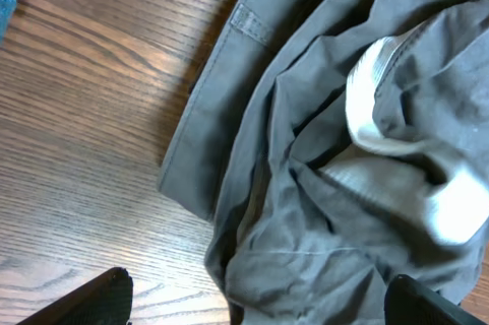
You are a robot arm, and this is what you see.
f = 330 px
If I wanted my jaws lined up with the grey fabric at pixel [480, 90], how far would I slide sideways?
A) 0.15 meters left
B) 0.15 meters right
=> B)
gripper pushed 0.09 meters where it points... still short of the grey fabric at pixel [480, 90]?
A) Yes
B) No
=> A)
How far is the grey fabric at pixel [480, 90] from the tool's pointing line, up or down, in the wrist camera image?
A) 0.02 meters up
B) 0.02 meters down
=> A)
